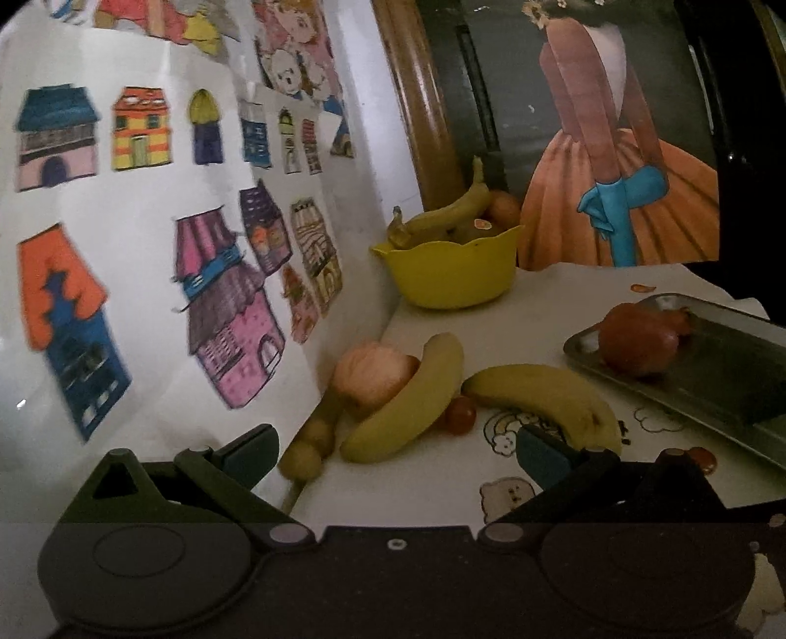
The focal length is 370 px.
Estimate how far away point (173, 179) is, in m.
0.156
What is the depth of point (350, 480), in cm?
23.7
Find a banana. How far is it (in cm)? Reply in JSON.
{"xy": [378, 438], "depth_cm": 24.1}
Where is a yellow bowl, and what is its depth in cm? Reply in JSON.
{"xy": [435, 274], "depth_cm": 44.7}
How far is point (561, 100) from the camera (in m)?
0.640
